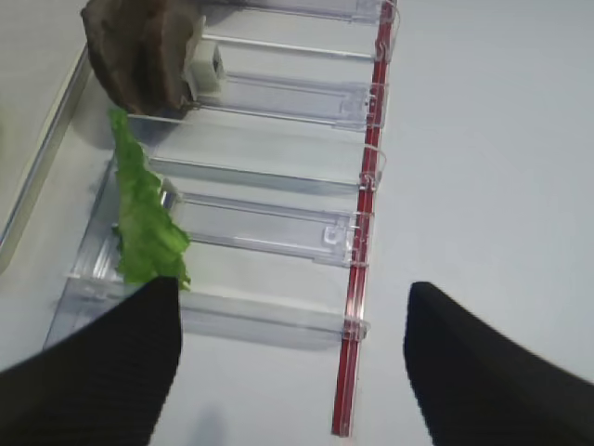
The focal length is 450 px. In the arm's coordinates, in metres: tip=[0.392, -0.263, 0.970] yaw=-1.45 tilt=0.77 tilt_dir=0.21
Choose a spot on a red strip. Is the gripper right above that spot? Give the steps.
Red strip: pixel (355, 295)
Going straight down, the gripper lands at: (320, 353)
Gap right in the image ≈ 0.023 m
Gap up in the image ≈ 0.035 m
Image right, in the arm's axes = (cos(yaw), sin(yaw)) = (cos(-1.45), sin(-1.45)) = (0.121, -0.993)
Image up, in the arm's axes = (-sin(yaw), cos(yaw)) = (0.993, 0.121)
Move = gap right × image right + gap up × image up = 0.023 × (0.121, -0.993) + 0.035 × (0.993, 0.121) = (0.038, -0.019) m
Goal = tip + move = (0.392, -0.263) + (0.038, -0.019) = (0.430, -0.282) m
Distance to move = √(0.038² + (-0.019)²) = 0.042 m
Lined up (within 0.02 m)? 0.042 ≥ 0.02, so no
